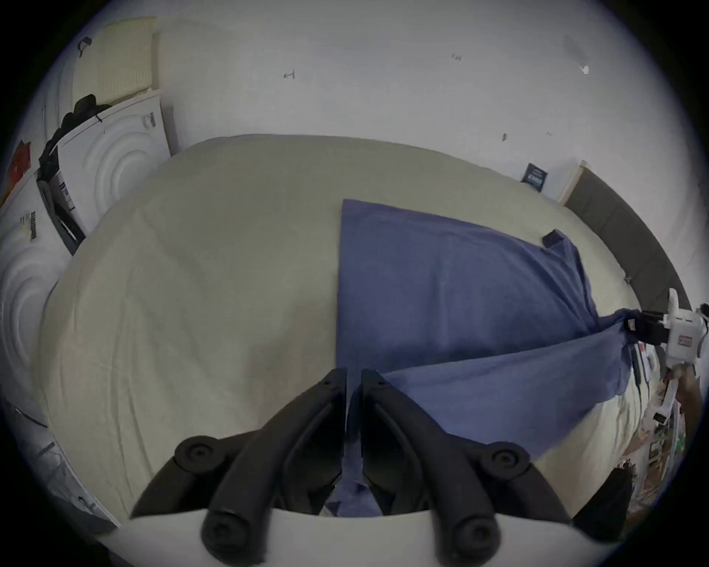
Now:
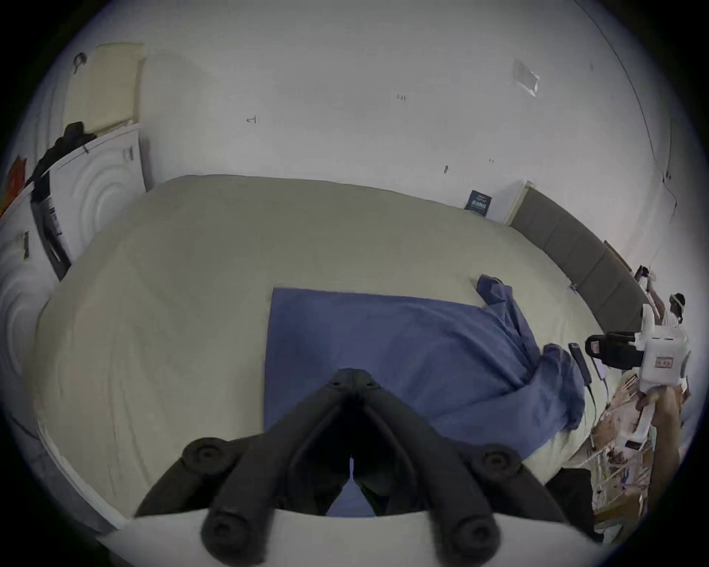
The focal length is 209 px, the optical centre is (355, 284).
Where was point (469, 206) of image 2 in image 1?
[525, 179]
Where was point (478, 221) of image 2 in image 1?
[535, 195]
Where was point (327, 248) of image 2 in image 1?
[400, 205]
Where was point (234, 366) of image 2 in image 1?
[290, 364]
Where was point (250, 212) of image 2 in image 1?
[296, 164]
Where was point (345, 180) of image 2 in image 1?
[396, 140]
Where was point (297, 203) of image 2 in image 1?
[350, 157]
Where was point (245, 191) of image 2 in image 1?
[286, 146]
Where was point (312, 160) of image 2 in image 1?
[359, 117]
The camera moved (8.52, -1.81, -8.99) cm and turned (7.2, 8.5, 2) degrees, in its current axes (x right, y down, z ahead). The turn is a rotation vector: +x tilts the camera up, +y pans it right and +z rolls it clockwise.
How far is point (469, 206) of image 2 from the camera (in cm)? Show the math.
Same point in image 1: (525, 179)
Lens distortion: too large to triangulate
Depth by eye ~ 108.8 cm
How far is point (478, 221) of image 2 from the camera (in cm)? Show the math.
Same point in image 1: (535, 195)
Lens distortion: too large to triangulate
Depth by eye ~ 92.3 cm
